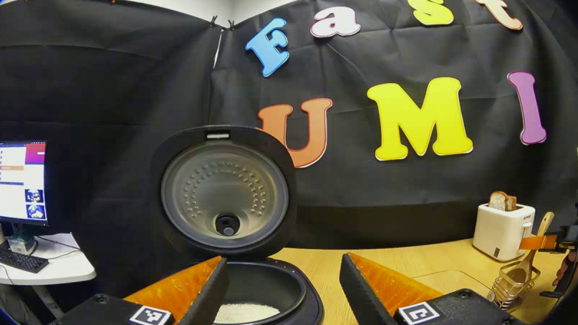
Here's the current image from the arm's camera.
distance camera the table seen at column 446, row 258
about 50.7 cm
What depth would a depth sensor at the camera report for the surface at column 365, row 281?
about 10.3 cm
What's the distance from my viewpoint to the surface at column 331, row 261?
about 65.5 cm
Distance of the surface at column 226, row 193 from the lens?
about 34.6 cm
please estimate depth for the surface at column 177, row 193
about 32.6 cm
